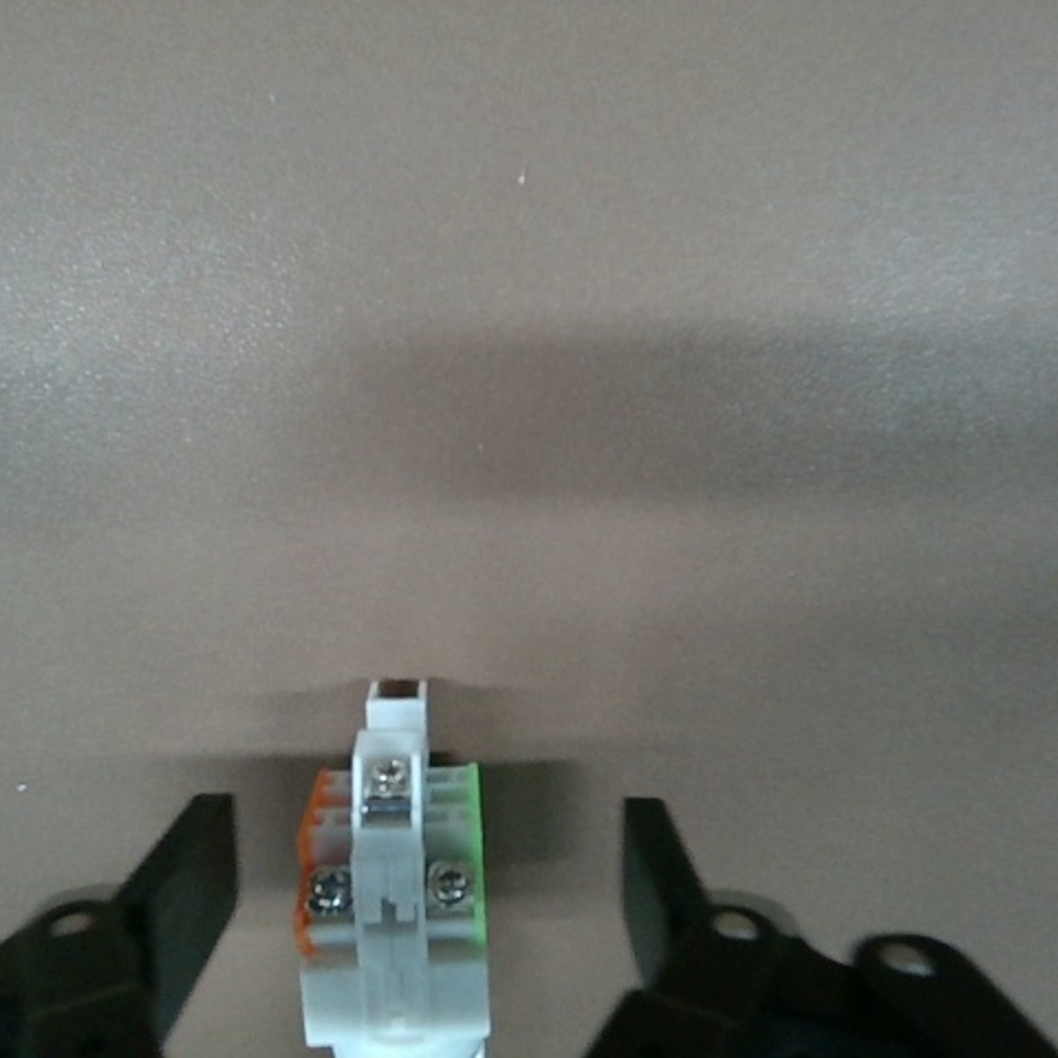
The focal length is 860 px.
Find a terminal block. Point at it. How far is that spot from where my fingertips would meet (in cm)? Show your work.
Where the fingertips would meet: at (427, 861), depth ≈ 16.4 cm
Terminal block: at (389, 915), depth ≈ 13.2 cm
Forward = object depth - fingertip depth = 13.2 - 16.4 = -3.2 cm
Right of the fingertips ≈ -0.4 cm
Down from the fingertips ≈ -0.4 cm
Straight-line distance = √(forward² + right² + down²) = √((-3.2)² + (-0.4)² + (-0.4)²) = 3.2 cm
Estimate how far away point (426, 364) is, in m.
0.152
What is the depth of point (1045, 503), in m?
0.159
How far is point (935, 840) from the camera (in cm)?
17.1
